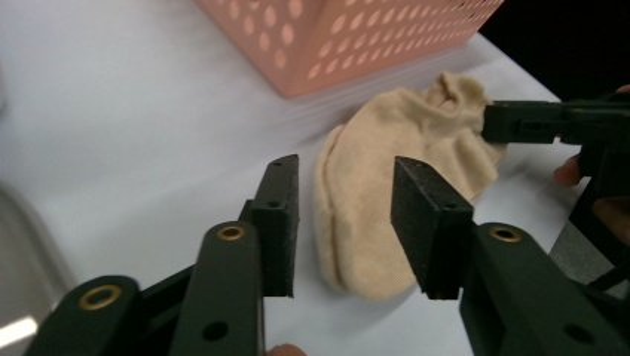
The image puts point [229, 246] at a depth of 6.6 cm.
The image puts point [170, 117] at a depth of 15.5 cm.
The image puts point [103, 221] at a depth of 11.7 cm.
